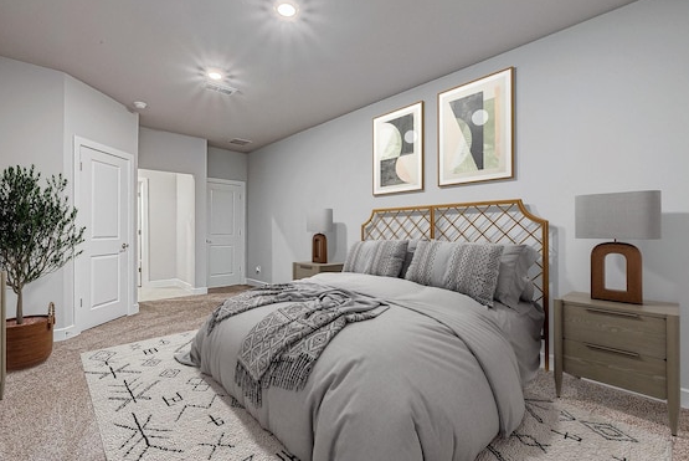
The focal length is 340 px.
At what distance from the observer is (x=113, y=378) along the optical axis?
2402mm

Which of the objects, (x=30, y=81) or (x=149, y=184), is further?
(x=149, y=184)

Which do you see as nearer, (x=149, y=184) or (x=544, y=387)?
(x=544, y=387)

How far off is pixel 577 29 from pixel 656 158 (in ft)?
3.66

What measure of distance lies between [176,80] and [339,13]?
1.97 m

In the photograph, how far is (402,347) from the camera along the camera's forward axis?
1537mm

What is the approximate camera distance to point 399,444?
1248mm

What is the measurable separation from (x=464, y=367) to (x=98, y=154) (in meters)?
4.19

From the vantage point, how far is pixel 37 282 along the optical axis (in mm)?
3143

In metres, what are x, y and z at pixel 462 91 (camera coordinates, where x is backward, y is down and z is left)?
(-3.26, -1.30, -1.10)

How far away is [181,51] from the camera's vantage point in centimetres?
291

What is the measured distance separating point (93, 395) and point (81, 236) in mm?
1909

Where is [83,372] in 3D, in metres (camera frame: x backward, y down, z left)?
(-2.51, 1.06, 1.96)

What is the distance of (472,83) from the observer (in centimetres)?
320

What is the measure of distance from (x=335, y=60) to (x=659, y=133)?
243 cm

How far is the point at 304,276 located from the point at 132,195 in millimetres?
2439

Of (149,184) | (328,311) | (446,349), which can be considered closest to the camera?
(446,349)

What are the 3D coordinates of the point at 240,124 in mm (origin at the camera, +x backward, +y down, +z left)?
(-4941, -1536, 1523)

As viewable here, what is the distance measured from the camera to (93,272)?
371 centimetres

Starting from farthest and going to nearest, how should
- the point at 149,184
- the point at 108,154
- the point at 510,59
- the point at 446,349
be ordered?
the point at 149,184 → the point at 108,154 → the point at 510,59 → the point at 446,349

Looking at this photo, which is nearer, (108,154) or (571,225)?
(571,225)

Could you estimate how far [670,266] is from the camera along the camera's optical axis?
228 cm

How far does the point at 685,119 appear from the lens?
2229mm
